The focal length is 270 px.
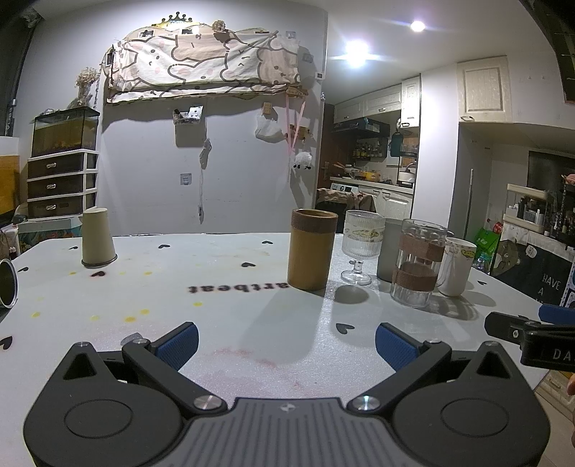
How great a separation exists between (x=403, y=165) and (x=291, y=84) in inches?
69.53

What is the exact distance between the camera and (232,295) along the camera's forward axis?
14.86 inches

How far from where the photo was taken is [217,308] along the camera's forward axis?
1.120ft

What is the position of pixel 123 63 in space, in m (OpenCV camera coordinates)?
(-0.748, -0.915, 0.802)

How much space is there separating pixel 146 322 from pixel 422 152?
2147mm

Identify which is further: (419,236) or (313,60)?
(313,60)

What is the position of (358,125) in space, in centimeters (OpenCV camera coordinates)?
(81.1, -154.3, 267.4)

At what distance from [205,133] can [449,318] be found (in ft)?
3.876

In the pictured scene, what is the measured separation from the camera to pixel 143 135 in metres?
1.004

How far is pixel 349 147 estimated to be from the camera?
131.33 inches

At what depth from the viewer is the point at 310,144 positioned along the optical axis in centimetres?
124.1

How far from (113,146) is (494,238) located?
7.884 ft

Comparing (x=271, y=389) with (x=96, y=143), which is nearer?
(x=271, y=389)

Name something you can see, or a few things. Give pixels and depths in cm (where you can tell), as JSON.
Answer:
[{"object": "white table", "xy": [223, 323], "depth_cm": 30.6}, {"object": "beige paper cup", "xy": [97, 238], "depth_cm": 41.7}, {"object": "metal cup", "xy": [7, 284]}]

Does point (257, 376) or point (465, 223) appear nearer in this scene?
point (257, 376)

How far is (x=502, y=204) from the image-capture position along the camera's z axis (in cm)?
153.5

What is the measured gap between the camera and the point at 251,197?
1.259m

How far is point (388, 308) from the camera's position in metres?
0.372
